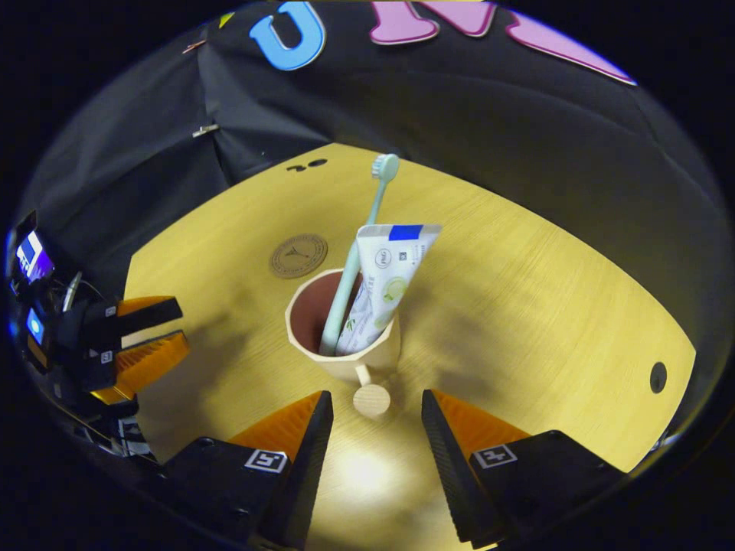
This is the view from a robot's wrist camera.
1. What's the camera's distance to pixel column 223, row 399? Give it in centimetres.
roughly 20.7 cm
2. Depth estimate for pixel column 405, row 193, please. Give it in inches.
roughly 16.4 in
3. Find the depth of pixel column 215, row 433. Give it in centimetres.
roughly 17.7 cm
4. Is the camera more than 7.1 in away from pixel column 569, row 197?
yes
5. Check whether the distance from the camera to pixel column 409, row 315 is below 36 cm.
yes
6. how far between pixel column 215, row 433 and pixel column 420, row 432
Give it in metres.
roughly 0.219 m
